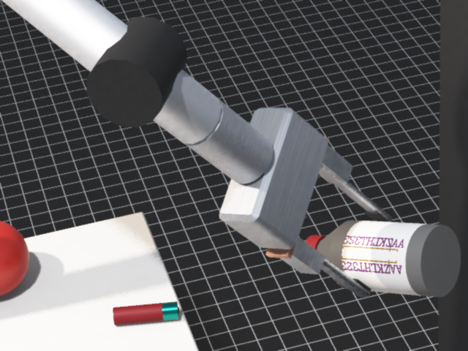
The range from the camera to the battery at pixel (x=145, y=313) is 1.45 metres.
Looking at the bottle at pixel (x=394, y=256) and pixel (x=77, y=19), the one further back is the bottle at pixel (x=394, y=256).
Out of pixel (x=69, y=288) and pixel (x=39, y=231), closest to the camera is pixel (x=69, y=288).
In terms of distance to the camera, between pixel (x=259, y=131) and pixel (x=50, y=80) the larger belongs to pixel (x=50, y=80).
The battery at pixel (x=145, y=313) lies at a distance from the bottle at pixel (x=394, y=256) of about 0.35 metres.
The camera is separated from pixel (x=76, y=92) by 3.15 metres.
